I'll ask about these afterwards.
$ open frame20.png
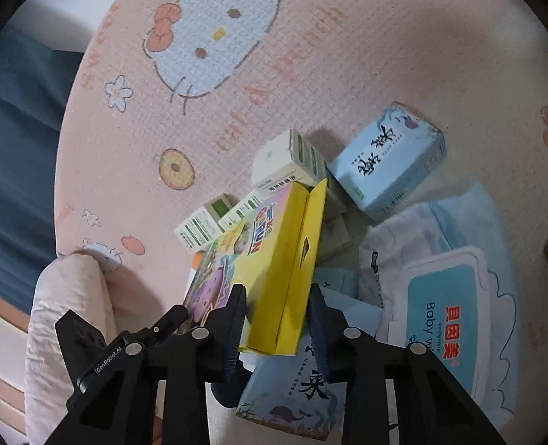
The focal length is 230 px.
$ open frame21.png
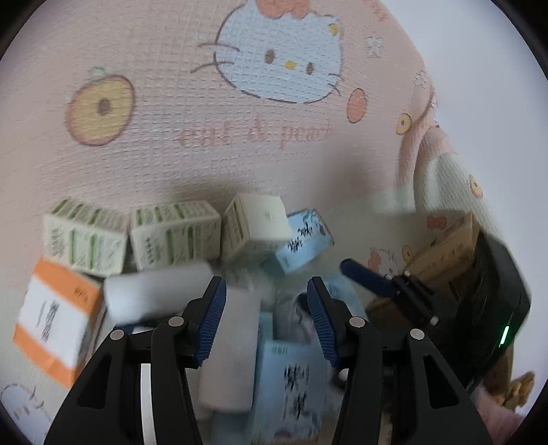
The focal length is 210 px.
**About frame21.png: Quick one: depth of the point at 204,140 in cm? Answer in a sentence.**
The depth of the point at 204,140 is 18.9 cm.

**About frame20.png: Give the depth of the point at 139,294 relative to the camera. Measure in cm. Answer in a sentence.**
The camera is separated from the point at 139,294 by 54.5 cm.

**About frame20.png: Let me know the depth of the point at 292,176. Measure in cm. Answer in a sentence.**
The estimated depth of the point at 292,176 from the camera is 18.3 cm.

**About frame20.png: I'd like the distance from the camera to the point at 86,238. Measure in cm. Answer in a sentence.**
The point at 86,238 appears at a camera distance of 43.0 cm.

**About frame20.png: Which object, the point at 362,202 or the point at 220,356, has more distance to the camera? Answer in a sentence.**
Of the point at 362,202 and the point at 220,356, the more remote from the camera is the point at 362,202.

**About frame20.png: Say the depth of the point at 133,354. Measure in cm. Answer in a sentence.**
The camera sees the point at 133,354 at a depth of 6.1 cm.

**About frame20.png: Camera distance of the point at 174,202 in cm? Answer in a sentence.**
The z-distance from the camera to the point at 174,202 is 36.4 cm.

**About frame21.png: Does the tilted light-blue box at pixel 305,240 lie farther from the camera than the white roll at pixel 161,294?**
yes

